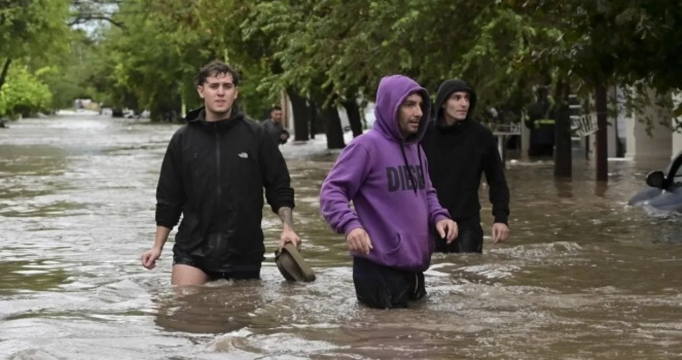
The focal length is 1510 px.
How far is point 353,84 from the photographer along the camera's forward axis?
78.0 feet

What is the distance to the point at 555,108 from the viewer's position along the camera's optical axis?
26.7 m

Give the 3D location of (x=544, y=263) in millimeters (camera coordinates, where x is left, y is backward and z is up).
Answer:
(-1681, -12508, -688)

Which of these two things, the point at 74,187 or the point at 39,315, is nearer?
the point at 39,315

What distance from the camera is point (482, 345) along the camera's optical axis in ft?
26.7

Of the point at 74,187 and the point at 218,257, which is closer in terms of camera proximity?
the point at 218,257

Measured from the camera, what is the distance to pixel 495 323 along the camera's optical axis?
29.1 ft

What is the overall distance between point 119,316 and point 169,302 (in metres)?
0.52

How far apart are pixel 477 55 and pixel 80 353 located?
12283 mm

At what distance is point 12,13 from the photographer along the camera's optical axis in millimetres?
50469

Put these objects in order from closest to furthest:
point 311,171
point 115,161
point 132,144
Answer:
point 311,171, point 115,161, point 132,144

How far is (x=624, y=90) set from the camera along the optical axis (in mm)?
23281

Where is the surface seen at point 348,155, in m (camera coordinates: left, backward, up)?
(-0.04, -8.48, 0.13)

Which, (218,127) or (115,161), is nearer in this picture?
(218,127)

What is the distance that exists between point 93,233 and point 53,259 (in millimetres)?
2723

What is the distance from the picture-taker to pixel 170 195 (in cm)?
953

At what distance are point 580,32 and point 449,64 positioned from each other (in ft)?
26.5

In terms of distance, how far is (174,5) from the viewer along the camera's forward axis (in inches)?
1554

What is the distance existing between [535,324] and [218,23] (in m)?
29.4

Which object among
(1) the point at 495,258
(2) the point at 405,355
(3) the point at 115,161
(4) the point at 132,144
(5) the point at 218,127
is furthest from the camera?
(4) the point at 132,144

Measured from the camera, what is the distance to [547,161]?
34312mm

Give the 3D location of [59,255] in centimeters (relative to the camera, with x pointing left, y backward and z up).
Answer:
(259, -1388, -69)

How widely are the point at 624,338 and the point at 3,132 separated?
7214cm
